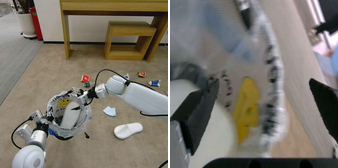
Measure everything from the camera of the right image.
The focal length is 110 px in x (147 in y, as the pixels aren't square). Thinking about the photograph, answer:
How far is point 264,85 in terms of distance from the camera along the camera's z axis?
0.187 m

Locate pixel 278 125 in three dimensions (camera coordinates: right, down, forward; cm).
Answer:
(3.6, 4.6, 16.4)

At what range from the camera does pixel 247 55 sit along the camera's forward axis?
7.77 inches

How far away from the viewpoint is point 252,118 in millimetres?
194

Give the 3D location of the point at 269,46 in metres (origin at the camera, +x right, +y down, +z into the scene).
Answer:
(0.025, -0.045, 0.177)

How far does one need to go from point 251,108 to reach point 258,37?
0.299ft

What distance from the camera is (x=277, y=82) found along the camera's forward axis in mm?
177

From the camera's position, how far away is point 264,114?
7.10 inches

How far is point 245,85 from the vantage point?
0.203m

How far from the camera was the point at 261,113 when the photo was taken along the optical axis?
18.4 centimetres

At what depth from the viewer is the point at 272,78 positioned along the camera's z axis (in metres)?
0.180

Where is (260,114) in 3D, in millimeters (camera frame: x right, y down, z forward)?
(11, 38, 185)

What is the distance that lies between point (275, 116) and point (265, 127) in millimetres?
21

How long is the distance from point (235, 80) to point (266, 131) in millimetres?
95

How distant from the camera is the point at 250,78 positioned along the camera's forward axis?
199 mm
